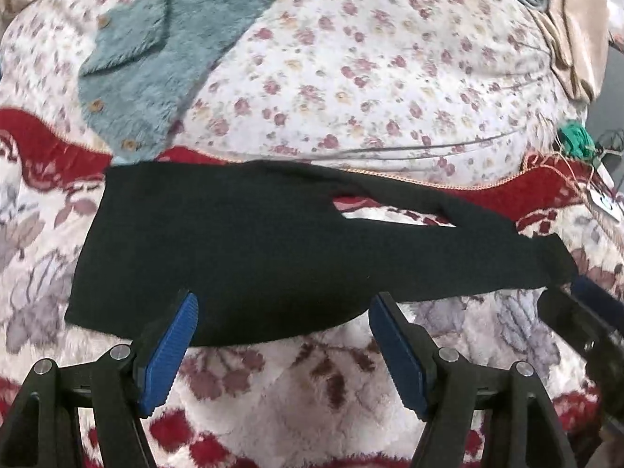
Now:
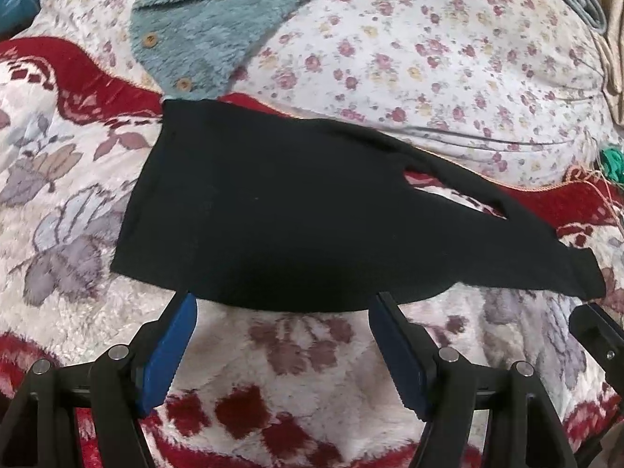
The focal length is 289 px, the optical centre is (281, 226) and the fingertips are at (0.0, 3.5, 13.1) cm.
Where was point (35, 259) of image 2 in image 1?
[13, 317]
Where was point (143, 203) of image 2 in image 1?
[88, 265]
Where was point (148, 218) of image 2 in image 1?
[93, 277]
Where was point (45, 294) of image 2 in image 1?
[21, 343]
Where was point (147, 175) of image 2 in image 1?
[91, 240]
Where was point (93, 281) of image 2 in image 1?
[54, 331]
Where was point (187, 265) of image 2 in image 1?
[130, 314]
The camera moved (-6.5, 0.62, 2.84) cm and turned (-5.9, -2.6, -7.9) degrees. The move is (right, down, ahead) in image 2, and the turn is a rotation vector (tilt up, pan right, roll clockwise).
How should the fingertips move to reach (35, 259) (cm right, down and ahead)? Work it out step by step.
Same point in image 1: (13, 317)
Lens distortion: too large to triangulate
Depth ≈ 17.5 cm
Right of the camera ≈ -20.5 cm
Down from the camera ≈ 2.8 cm
From the fingertips = (right, down, depth) - fingertips = (-20.5, 2.8, 17.5) - (0.0, 3.5, 13.1) = (-20.5, -0.7, 4.4) cm
Between the fingers? no
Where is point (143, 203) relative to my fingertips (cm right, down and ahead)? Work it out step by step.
Same point in image 1: (88, 265)
Lens distortion: too large to triangulate
Depth ≈ 20.2 cm
Right of the camera ≈ -10.5 cm
Down from the camera ≈ -1.7 cm
From the fingertips = (right, down, depth) - fingertips = (-10.5, -1.7, 20.2) - (0.0, 3.5, 13.1) = (-10.5, -5.2, 7.1) cm
Between the fingers? no
